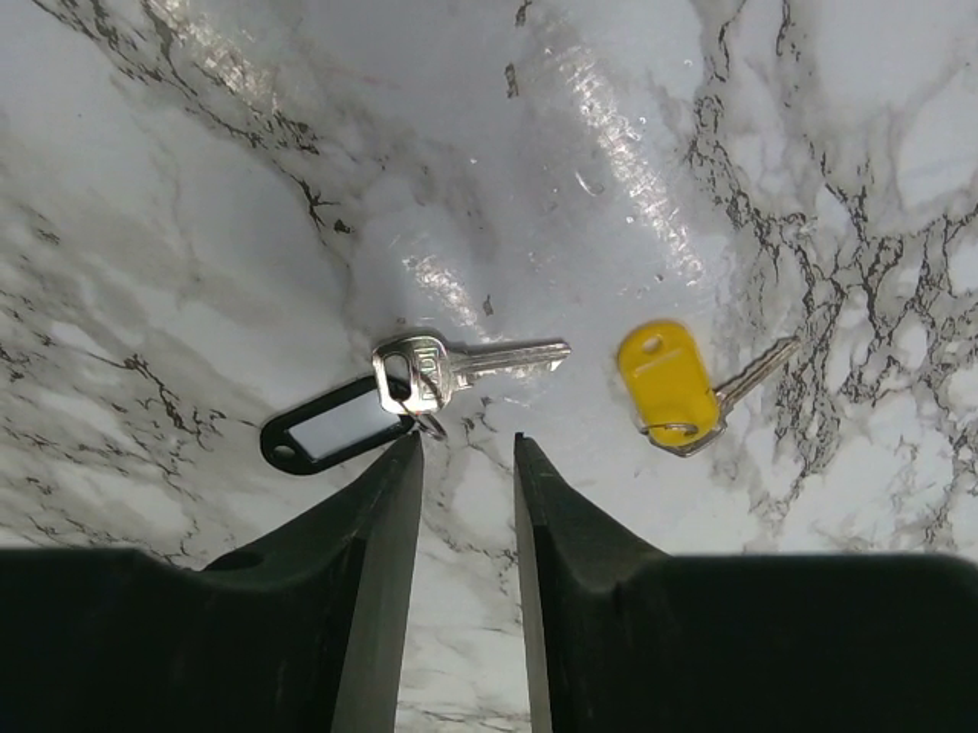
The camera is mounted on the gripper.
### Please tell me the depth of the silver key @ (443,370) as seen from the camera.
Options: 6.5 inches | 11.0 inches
6.5 inches

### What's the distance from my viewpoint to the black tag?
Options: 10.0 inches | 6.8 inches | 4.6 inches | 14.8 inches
6.8 inches

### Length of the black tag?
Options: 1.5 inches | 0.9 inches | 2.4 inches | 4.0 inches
1.5 inches

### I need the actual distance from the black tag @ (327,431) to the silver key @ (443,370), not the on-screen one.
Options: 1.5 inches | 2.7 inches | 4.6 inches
1.5 inches

